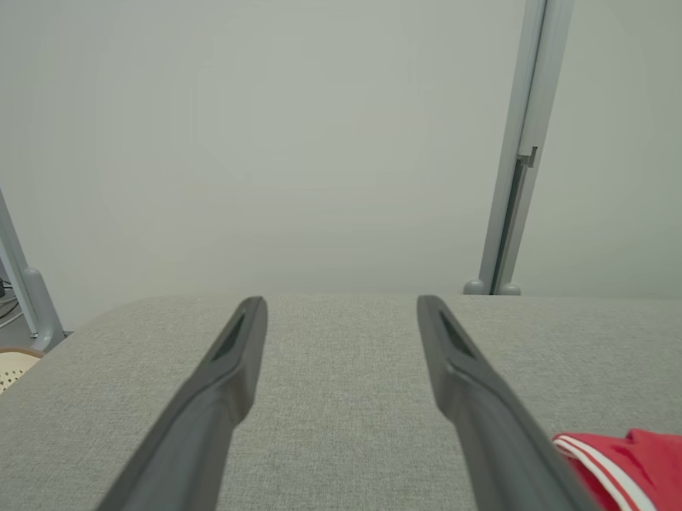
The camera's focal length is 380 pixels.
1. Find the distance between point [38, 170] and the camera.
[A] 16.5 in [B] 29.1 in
B
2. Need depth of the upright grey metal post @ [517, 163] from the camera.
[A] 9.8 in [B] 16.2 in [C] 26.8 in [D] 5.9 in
C
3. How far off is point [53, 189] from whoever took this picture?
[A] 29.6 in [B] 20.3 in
A
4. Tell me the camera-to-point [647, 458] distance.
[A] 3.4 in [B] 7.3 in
B
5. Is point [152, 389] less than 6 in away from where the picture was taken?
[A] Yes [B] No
B
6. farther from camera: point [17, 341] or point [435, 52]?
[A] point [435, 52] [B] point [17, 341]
B
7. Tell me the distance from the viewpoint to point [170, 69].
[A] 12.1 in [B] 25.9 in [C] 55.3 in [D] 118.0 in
B
